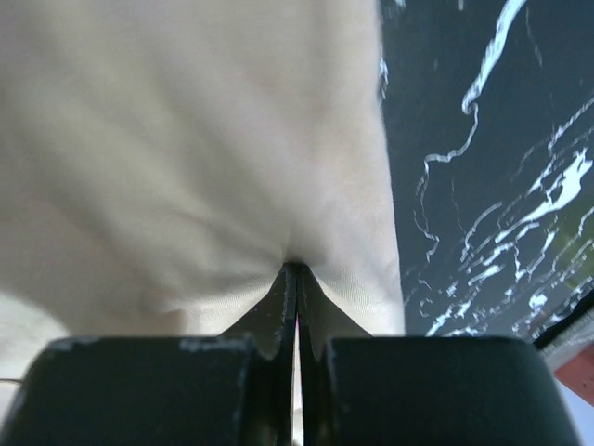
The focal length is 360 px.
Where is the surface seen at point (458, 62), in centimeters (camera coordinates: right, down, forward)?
(4.8, -5.0, 11.0)

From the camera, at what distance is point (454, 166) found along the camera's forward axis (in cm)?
14.2

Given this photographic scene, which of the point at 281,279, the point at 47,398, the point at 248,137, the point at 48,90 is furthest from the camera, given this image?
the point at 281,279

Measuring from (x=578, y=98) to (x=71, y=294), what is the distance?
200 millimetres

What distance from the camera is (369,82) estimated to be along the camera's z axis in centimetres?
10.5

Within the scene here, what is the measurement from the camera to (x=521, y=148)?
148 mm

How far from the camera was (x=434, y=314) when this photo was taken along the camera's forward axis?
234 millimetres

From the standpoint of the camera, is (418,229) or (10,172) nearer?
(10,172)

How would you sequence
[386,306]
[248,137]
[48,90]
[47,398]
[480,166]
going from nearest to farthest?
[47,398] → [48,90] → [248,137] → [480,166] → [386,306]

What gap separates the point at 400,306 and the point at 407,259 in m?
0.041

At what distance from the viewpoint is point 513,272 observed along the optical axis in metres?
0.231

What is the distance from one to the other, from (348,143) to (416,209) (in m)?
0.052

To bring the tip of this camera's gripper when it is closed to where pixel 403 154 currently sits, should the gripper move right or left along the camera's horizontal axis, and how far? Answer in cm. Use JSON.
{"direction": "right", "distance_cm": 3.8}

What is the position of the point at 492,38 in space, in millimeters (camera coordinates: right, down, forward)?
(58, -57, 108)

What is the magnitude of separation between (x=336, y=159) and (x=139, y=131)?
5.9 centimetres

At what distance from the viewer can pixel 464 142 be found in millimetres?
134

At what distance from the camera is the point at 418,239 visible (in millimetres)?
168

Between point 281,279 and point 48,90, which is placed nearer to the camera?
point 48,90

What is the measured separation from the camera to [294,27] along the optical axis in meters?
0.089

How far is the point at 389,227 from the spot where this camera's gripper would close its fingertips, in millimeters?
44

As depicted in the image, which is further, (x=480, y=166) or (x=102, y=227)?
(x=480, y=166)

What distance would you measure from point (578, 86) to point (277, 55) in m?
0.118

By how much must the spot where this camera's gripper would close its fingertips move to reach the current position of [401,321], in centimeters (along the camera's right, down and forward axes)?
(6.2, 3.7, 6.9)

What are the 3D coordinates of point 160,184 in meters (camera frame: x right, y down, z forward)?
(-0.042, -0.013, 0.107)

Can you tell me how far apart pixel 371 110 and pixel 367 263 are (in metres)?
0.073

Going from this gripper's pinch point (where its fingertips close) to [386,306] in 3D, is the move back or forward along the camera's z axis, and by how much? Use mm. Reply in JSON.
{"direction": "forward", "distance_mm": 45}

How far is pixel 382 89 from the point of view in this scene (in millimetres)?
108
